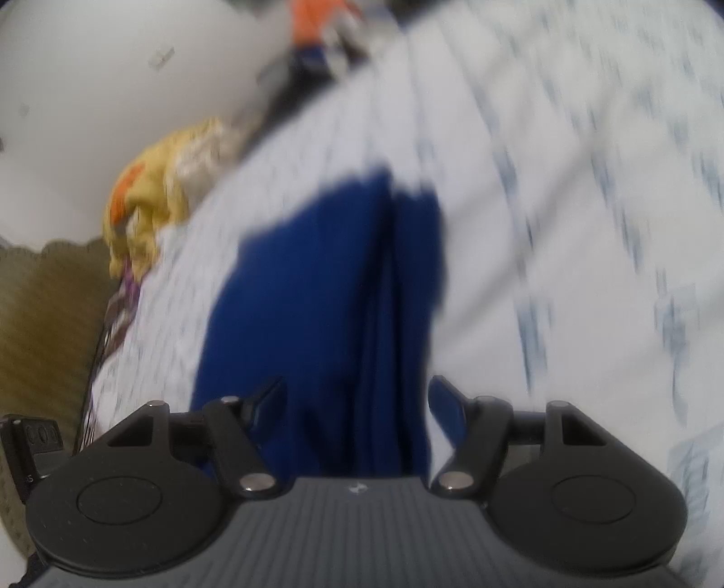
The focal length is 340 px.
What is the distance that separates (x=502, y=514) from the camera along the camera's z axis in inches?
1.89

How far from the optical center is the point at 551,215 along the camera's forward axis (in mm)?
161

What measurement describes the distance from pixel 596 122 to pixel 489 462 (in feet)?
0.727

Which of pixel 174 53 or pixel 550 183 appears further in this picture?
pixel 174 53

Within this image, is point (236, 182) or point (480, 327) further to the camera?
point (236, 182)

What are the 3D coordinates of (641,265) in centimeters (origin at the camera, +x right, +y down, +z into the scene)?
(13.0, -1.7, 11.6)

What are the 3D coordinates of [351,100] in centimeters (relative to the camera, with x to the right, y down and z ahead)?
(-1.3, -31.6, 46.2)

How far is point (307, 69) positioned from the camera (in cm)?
67.8

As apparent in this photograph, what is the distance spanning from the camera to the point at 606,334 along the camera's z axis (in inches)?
4.67

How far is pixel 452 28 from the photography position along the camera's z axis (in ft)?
1.229

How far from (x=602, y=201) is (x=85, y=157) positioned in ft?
9.170

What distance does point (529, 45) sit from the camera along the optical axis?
238 millimetres

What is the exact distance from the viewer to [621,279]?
122 millimetres

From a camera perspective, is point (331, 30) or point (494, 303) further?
point (331, 30)

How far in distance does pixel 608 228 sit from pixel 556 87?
0.149 meters

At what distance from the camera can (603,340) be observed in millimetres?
118

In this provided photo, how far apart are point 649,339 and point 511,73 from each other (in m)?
0.266

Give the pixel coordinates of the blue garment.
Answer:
(316, 294)

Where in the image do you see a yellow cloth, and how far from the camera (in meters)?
(150,203), 0.873 meters
